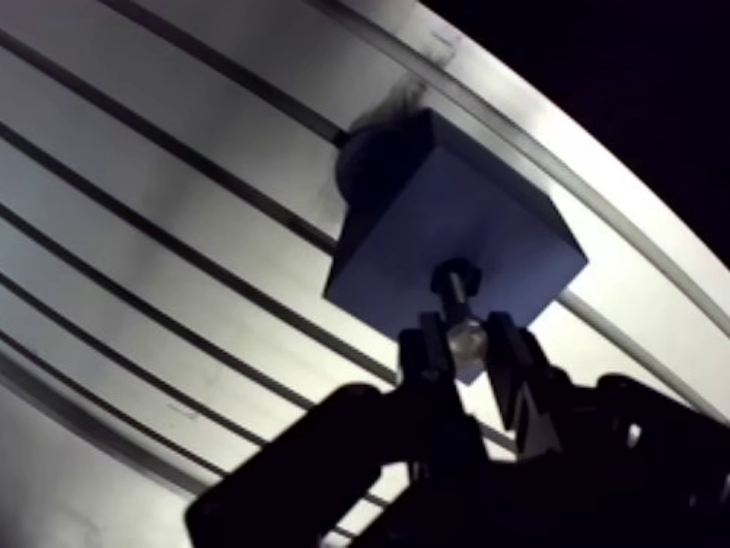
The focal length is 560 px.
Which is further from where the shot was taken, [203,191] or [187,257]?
[187,257]

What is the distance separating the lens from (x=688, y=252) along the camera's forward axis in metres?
0.269

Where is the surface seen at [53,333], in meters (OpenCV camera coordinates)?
(-0.209, 0.039, 0.332)

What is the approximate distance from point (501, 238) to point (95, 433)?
0.323 metres

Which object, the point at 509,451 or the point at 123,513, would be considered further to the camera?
the point at 123,513

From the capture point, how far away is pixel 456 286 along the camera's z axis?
0.198 m

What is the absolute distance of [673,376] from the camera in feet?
1.042

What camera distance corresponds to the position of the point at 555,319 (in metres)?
0.295

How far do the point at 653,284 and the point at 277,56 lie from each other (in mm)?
229

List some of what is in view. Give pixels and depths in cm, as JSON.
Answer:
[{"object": "blue block", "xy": [394, 233], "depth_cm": 20.2}, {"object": "bolt", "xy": [462, 299], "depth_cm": 19.0}]

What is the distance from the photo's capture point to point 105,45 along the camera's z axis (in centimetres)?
24.2

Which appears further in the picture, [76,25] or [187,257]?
[187,257]

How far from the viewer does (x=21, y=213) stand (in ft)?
0.953

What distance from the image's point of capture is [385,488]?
0.370 meters

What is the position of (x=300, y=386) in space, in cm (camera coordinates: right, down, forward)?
(-3.9, 6.8, 33.1)

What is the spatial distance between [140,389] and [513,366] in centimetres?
28.1

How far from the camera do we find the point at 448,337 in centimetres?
16.8

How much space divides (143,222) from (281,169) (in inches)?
3.50
